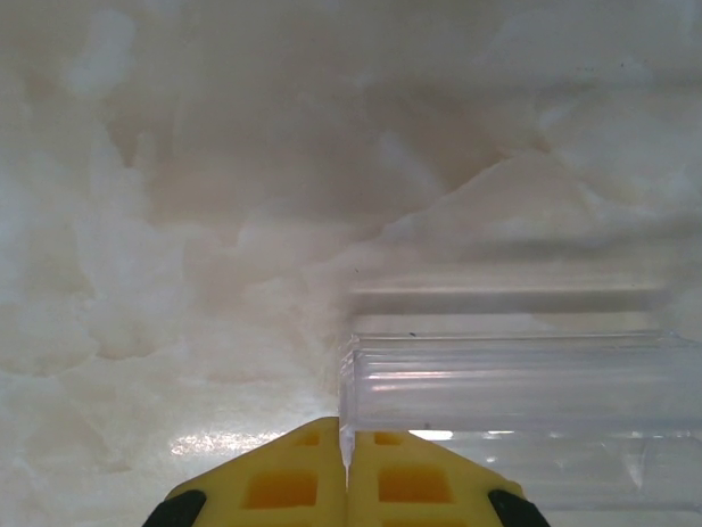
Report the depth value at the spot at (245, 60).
124 millimetres

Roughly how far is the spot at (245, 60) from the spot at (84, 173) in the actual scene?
58 millimetres

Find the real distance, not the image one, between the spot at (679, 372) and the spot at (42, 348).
213 millimetres

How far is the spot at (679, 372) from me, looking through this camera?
149 millimetres

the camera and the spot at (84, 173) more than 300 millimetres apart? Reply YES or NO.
NO

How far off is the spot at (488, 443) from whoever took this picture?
153 millimetres

